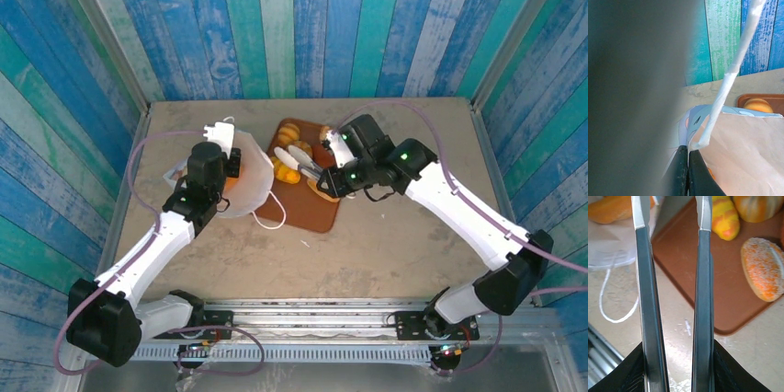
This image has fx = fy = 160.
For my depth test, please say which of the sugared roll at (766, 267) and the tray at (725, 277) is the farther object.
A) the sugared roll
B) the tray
B) the tray
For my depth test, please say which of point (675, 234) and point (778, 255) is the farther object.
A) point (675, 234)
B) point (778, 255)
A) point (675, 234)
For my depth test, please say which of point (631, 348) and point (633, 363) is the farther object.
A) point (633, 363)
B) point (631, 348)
B) point (631, 348)
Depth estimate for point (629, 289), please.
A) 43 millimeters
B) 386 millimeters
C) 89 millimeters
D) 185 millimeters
B) 386 millimeters
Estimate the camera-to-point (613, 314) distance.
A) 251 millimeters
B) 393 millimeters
B) 393 millimeters
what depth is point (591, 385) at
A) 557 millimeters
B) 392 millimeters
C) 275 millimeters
B) 392 millimeters
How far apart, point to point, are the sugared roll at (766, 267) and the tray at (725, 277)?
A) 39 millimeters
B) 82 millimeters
B) 82 millimeters
